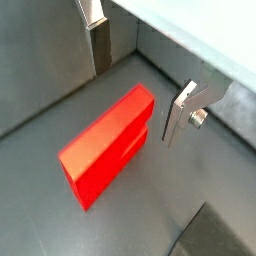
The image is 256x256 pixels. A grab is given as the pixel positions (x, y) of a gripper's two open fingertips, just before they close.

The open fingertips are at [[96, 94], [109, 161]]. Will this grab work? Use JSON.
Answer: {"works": false, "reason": "finger_hits_object"}

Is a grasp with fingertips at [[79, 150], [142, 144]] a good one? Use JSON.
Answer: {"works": false, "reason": "slips"}

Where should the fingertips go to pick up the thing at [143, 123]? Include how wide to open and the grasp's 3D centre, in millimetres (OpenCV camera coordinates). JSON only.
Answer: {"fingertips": [[92, 123], [133, 176]], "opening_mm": 67, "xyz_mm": [-15, 16, 169]}

